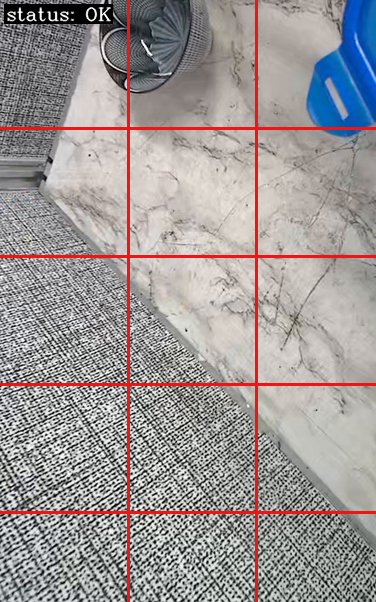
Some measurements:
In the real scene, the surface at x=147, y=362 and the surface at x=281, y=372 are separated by 5.8 inches, point to point.
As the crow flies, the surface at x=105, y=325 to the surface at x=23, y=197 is 9.6 inches.
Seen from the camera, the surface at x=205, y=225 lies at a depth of 17.4 inches.
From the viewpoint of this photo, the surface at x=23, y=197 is 25.5 inches away.
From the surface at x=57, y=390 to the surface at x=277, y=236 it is 9.5 inches.
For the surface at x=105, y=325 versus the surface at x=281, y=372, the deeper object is the surface at x=105, y=325.
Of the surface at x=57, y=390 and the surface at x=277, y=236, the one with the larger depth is the surface at x=57, y=390.
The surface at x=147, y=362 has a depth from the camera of 19.9 inches.
